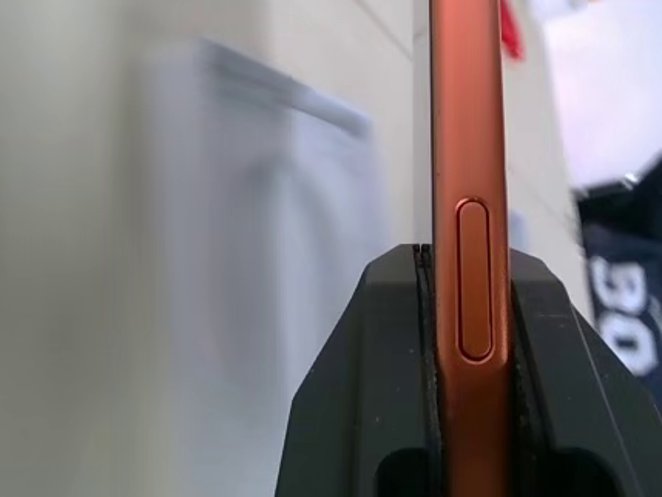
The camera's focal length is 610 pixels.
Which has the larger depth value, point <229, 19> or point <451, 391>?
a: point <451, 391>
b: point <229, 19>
b
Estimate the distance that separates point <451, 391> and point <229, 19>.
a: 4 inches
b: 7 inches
b
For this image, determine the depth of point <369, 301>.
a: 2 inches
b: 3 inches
b
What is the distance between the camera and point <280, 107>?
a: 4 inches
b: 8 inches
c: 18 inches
b
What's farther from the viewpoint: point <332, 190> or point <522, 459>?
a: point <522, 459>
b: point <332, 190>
b
